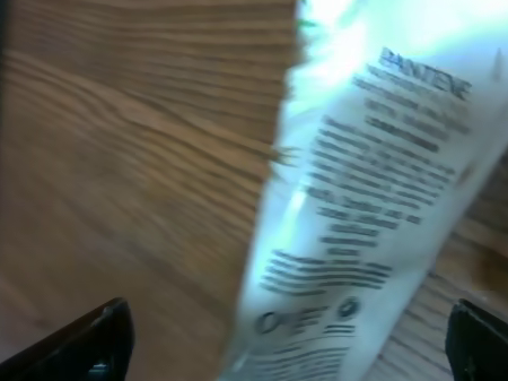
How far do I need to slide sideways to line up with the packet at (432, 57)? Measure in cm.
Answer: 3.3 right
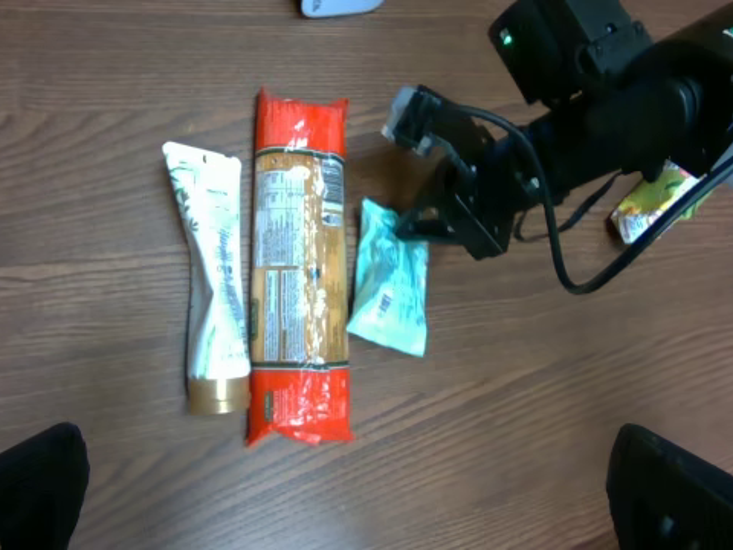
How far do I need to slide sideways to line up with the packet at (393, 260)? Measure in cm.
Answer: 4.8 right
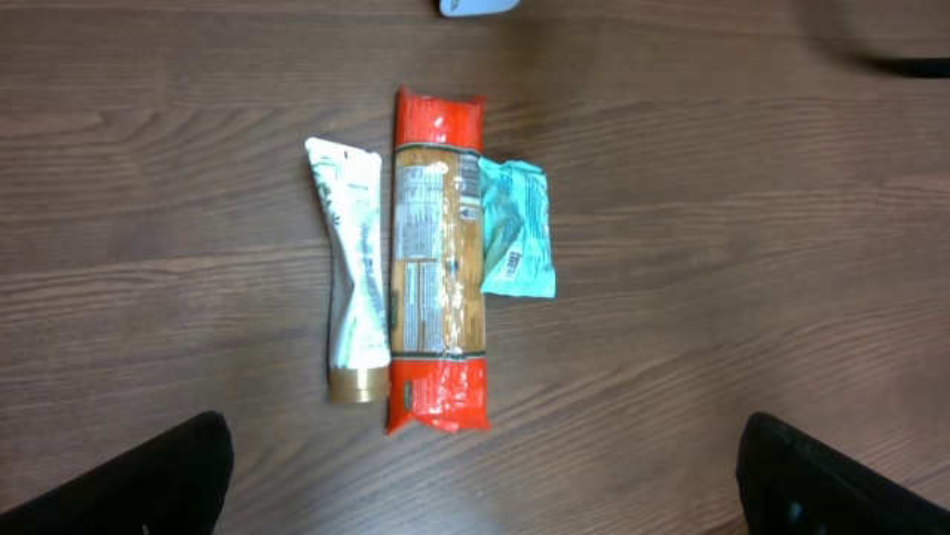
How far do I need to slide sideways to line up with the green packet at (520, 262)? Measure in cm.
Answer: 3.9 right
